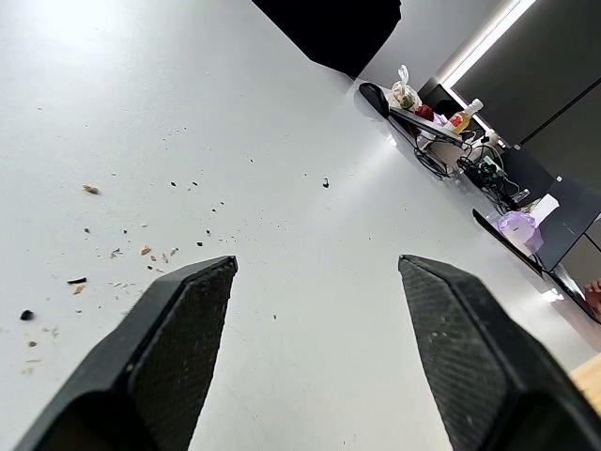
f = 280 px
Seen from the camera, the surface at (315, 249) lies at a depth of 188 mm.
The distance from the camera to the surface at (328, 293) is 168 mm.
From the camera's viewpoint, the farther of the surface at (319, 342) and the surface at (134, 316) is the surface at (319, 342).
